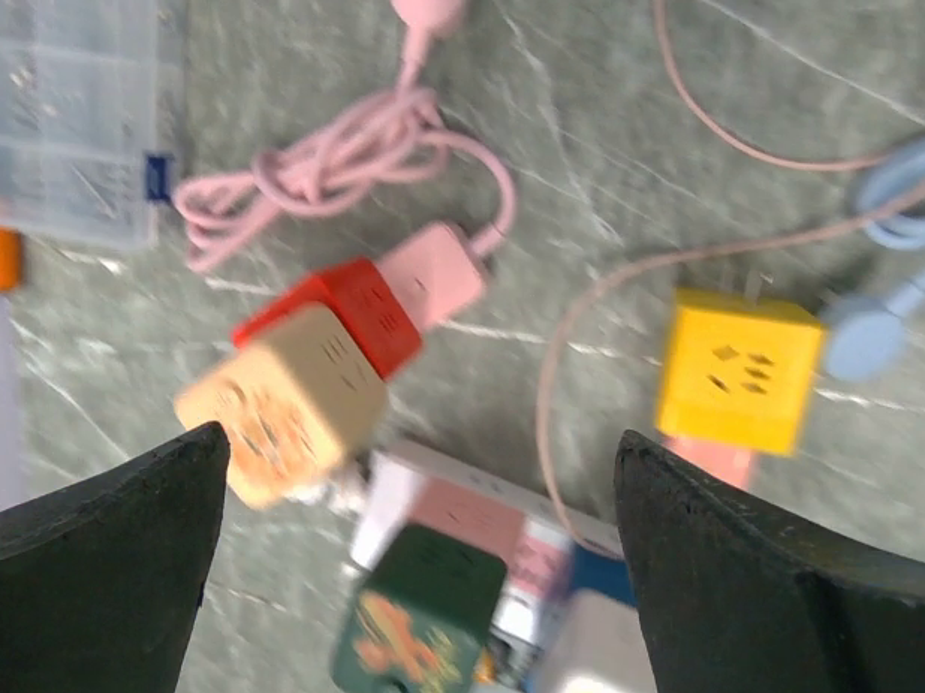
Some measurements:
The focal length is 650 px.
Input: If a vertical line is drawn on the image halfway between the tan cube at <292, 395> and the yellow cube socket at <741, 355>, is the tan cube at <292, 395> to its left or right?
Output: left
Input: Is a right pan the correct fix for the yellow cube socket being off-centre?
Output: yes
